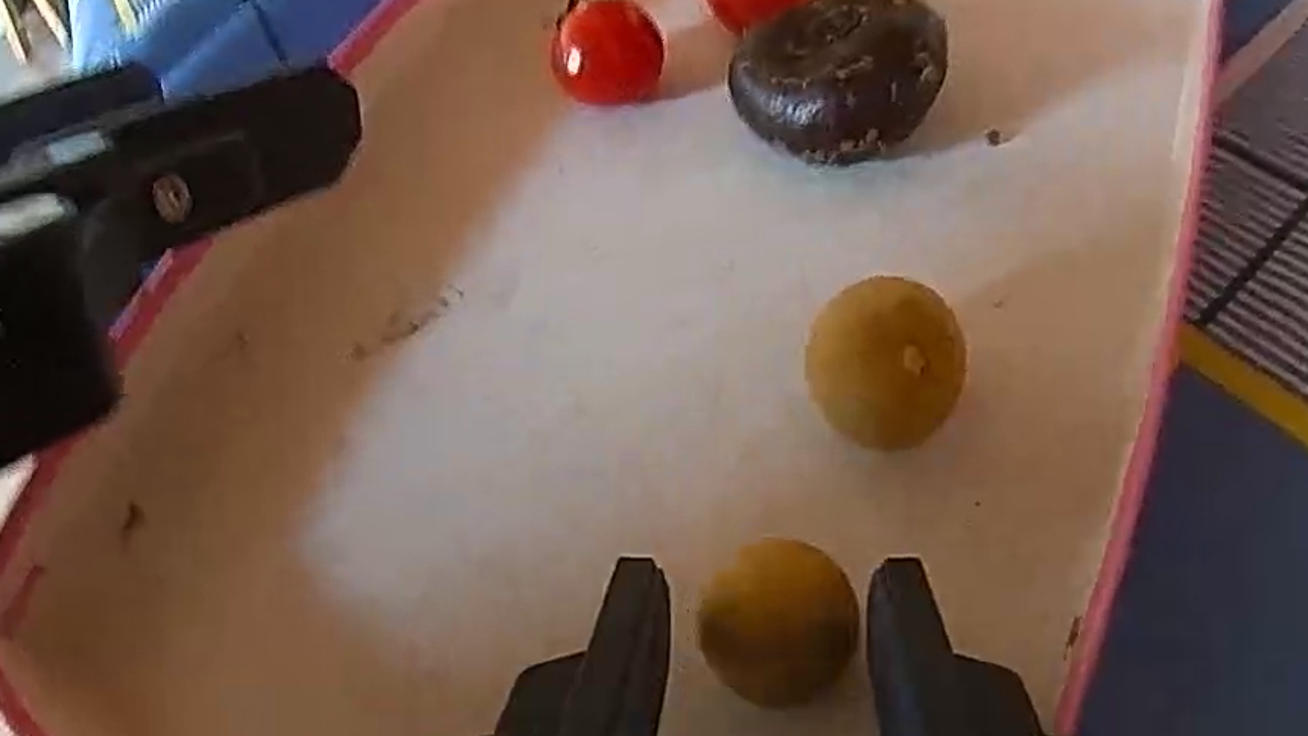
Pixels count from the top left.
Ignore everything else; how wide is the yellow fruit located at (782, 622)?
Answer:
It measures about 2.3 centimetres.
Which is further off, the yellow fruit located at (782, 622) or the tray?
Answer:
The tray sits farther back.
